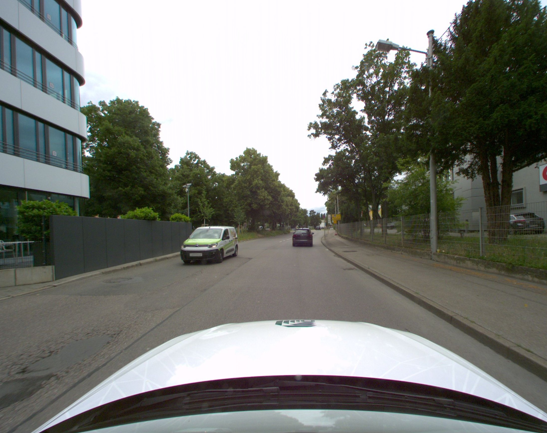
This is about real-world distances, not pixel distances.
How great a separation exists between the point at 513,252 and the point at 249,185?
37.9 meters

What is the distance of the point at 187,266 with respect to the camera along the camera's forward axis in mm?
10688

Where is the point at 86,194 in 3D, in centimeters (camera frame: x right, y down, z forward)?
(-1105, -123, 1545)

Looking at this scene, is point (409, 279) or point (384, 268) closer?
point (409, 279)

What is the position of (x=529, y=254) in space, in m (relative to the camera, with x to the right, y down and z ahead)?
(5.92, 0.87, 5.09)

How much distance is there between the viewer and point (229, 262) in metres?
11.6

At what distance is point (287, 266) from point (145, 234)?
7.22 m

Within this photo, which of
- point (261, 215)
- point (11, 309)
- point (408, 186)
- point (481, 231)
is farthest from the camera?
point (261, 215)

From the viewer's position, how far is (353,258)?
10875mm

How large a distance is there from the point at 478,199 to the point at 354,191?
469 inches

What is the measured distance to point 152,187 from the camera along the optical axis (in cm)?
2621

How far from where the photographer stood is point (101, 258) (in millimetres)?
9360

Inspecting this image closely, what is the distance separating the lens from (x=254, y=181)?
40.2 metres

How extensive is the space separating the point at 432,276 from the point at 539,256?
2.18m

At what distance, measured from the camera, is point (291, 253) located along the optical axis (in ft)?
49.5

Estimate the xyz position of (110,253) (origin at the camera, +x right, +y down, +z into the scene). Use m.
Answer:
(-6.30, 1.44, 9.90)

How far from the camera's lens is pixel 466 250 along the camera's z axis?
23.5 ft

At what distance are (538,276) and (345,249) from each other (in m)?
10.7

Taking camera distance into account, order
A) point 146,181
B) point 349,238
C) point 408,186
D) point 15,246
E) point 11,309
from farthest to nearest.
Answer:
point 146,181, point 349,238, point 408,186, point 15,246, point 11,309

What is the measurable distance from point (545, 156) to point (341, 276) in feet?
27.2

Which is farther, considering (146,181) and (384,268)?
(146,181)

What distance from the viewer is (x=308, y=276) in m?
7.60

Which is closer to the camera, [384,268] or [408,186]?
[384,268]
